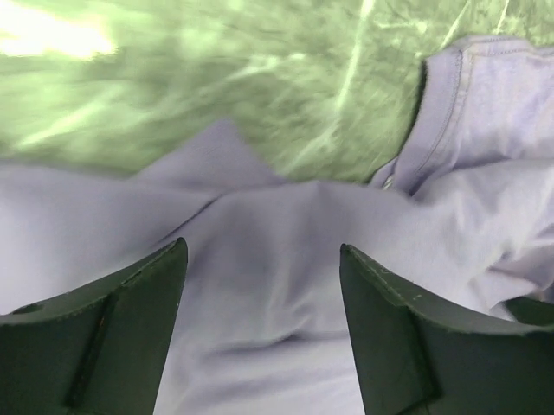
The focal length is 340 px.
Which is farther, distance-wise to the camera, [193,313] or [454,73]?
[454,73]

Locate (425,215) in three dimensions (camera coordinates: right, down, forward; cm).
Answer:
(8.8, 0.4, 19.9)

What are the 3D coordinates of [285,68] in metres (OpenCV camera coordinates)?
(0.005, -0.073, 0.175)

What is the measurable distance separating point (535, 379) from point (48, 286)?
179 millimetres

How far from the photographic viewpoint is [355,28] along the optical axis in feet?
0.595

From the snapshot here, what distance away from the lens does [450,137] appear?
225mm

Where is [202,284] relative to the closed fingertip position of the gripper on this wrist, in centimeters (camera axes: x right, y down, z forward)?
(-3.3, 2.2, 2.9)

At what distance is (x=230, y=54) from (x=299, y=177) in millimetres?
75

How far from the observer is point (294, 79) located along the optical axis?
179 millimetres

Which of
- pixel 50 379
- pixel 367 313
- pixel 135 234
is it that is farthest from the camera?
pixel 135 234

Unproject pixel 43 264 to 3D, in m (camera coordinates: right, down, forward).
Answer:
(-0.106, 0.025, 0.153)

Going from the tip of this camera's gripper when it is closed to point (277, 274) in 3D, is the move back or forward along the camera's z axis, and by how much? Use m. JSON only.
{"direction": "forward", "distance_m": 0.037}

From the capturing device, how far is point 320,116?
0.191 m

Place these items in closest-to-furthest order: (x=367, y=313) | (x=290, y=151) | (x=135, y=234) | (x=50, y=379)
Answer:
(x=50, y=379)
(x=367, y=313)
(x=135, y=234)
(x=290, y=151)

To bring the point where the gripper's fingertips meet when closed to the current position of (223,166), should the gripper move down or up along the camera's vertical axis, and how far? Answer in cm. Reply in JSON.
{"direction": "up", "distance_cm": 4.1}

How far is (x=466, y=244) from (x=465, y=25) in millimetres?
135

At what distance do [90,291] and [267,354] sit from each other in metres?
0.140

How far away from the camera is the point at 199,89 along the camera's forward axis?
16.3 cm

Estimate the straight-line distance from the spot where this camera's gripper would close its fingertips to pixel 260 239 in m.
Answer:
0.033

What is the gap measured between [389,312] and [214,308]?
11.7 centimetres

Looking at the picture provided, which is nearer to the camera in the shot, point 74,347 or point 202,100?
point 74,347

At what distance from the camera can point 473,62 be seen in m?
0.217

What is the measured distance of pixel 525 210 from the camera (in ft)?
0.692

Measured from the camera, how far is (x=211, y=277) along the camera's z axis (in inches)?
7.06

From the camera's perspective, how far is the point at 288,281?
0.620ft

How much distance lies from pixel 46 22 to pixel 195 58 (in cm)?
5.9

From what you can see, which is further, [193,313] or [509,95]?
[509,95]
